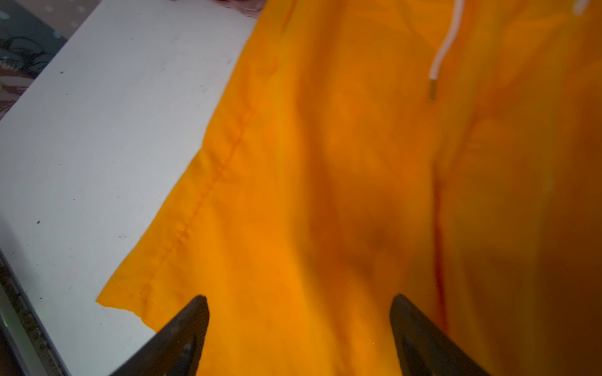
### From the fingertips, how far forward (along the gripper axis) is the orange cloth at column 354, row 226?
approximately 8.1 centimetres

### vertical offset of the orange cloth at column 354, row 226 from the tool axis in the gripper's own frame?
down by 2.1 centimetres

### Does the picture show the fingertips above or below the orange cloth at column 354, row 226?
below

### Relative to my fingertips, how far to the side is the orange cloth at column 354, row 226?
right by 4.7 centimetres

